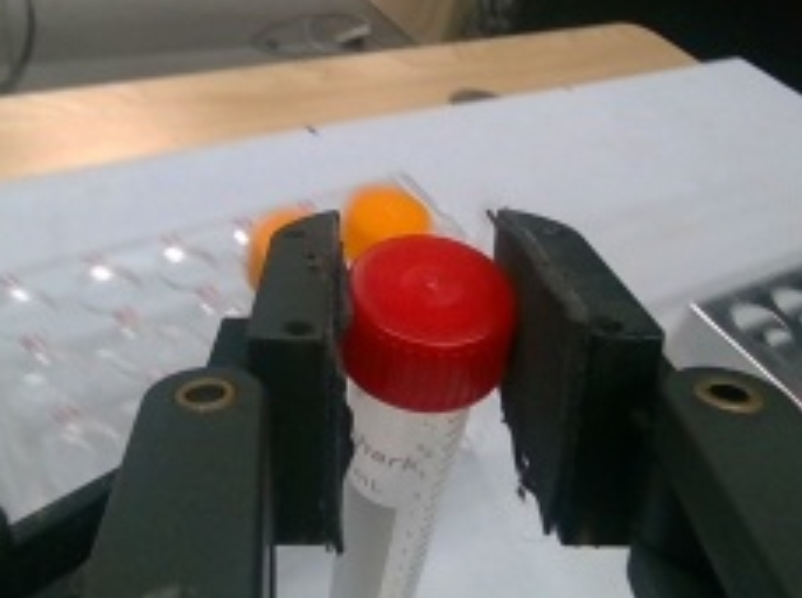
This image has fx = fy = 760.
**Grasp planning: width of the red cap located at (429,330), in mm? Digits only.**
19

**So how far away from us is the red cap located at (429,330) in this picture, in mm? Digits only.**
90

